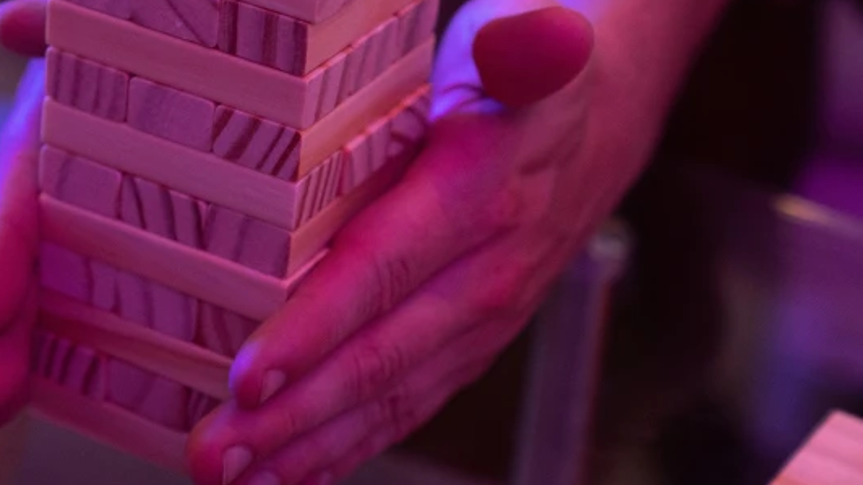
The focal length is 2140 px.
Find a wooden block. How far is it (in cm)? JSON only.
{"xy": [210, 67], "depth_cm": 57.4}
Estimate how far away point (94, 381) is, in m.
0.634
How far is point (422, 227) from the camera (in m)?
0.628
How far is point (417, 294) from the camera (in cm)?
65.0
